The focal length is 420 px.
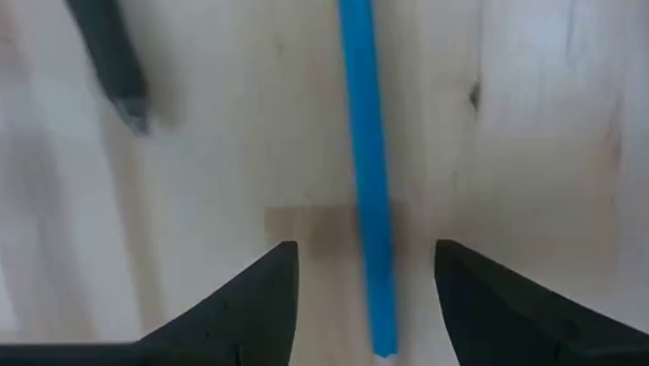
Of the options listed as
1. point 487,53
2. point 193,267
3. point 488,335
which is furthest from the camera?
point 193,267

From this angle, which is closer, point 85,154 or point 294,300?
point 294,300

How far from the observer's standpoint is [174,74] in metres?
0.11

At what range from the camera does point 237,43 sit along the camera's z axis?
0.347 feet

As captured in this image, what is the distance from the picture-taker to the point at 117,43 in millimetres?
104

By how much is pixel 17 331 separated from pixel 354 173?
0.12 m

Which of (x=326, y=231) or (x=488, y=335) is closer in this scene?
(x=488, y=335)

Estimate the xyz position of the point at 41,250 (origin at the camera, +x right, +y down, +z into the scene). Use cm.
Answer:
(-8.7, 2.1, 12.8)

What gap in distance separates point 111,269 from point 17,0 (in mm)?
78

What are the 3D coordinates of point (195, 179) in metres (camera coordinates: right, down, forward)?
(-0.036, -0.001, 0.116)

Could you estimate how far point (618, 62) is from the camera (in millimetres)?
95

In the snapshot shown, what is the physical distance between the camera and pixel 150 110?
0.11 m

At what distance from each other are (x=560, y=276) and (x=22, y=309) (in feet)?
0.53

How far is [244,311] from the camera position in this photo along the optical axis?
0.224 ft

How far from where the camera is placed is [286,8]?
4.03 inches

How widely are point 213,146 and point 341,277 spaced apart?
50 mm

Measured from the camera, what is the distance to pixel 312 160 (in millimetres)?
110
